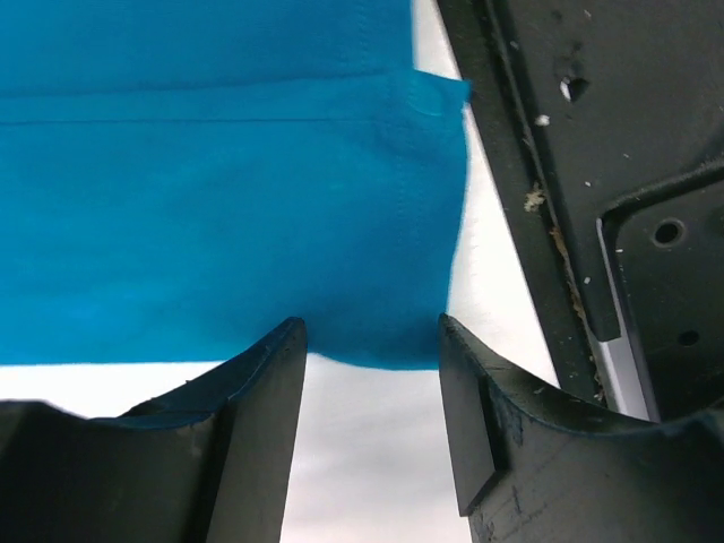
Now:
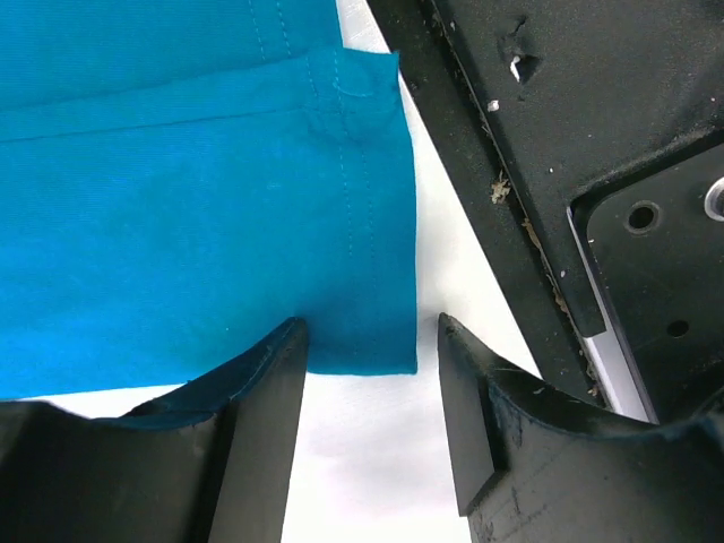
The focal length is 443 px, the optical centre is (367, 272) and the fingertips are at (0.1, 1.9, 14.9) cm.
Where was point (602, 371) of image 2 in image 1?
[612, 374]
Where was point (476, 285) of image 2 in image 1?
[506, 287]
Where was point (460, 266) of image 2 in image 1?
[493, 269]
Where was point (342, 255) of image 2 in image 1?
[386, 255]
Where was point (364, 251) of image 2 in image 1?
[408, 254]
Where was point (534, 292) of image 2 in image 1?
[555, 297]
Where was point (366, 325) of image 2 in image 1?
[396, 322]
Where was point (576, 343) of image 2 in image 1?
[587, 348]
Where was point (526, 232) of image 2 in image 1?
[553, 240]
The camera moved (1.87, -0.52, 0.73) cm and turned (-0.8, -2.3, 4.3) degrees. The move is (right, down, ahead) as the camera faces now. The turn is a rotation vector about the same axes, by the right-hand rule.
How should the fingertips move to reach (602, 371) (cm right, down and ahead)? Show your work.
Same point in image 1: (612, 374)
Lens distortion: small
With the camera's turn undone = (612, 374) rotated by (0.8, 2.3, -4.3) degrees = (642, 350)
Disparity in x = 642 - 602 = 40 px
Pixels from centre = 642 - 367 = 275 px
Depth = (focal length * move right - pixels from centre * move ahead) / disparity = (443 * 1.87 - 275 * 0.73) / 40 = (828.41 - 200.75) / 40 = 627.66 / 40 = 15.7 cm
Right of the camera = (x - centre x) * depth / focal length = (602 - 367) * 15.7 / 443 = 8.3 cm
Down from the camera = (y - centre y) * depth / focal length = (371 - 272) * 15.7 / 443 = 3.5 cm
Offset = (right, down, depth) - fingertips = (8.3, 3.5, 15.7) - (0.1, 1.9, 14.9) = (8.2, 1.6, 0.8) cm
Between the fingers? no
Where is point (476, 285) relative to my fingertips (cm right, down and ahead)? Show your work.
Same point in image 1: (506, 287)
Lens distortion: small
With the camera's turn undone = (506, 287) rotated by (0.8, 2.3, -4.3) degrees = (526, 270)
Disparity in x = 526 - 476 = 50 px
Pixels from centre = 526 - 367 = 159 px
Depth = (focal length * move right - pixels from centre * move ahead) / disparity = (443 * 1.87 - 159 * 0.73) / 50 = (828.41 - 116.07) / 50 = 712.34 / 50 = 14.2 cm
Right of the camera = (x - centre x) * depth / focal length = (476 - 367) * 14.2 / 443 = 3.5 cm
Down from the camera = (y - centre y) * depth / focal length = (285 - 272) * 14.2 / 443 = 0.4 cm
Offset = (right, down, depth) - fingertips = (3.5, 0.4, 14.2) - (0.1, 1.9, 14.9) = (3.4, -1.5, -0.7) cm
Between the fingers? maybe
